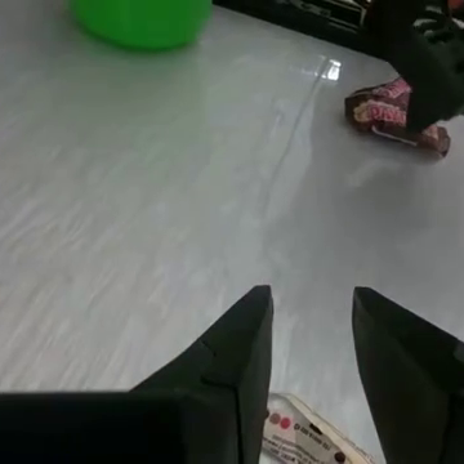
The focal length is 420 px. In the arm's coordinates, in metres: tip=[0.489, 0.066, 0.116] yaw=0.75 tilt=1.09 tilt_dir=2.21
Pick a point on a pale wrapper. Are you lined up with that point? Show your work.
Pale wrapper: at (304, 438)
Where the gripper would land if it went straight down: (247, 433)
Offset right in the picture: about 0.023 m
Offset up in the picture: about -0.005 m
Picture right, in the arm's axes = (cos(yaw), sin(yaw)) = (cos(0.75), sin(0.75)) = (0.732, 0.682)
Picture up, in the arm's axes = (-sin(yaw), cos(yaw)) = (-0.682, 0.732)
Move = offset right * picture right + offset up * picture up = 0.023 * (0.732, 0.682) + (-0.005) * (-0.682, 0.732) = (0.020, 0.012) m
New position = tip + move = (0.489, 0.066) + (0.020, 0.012) = (0.509, 0.078) m
Distance to move = sqrt(0.020^2 + 0.012^2) = 0.023 m
Lined up (within 0.02 m)? 0.023 >= 0.02, so no
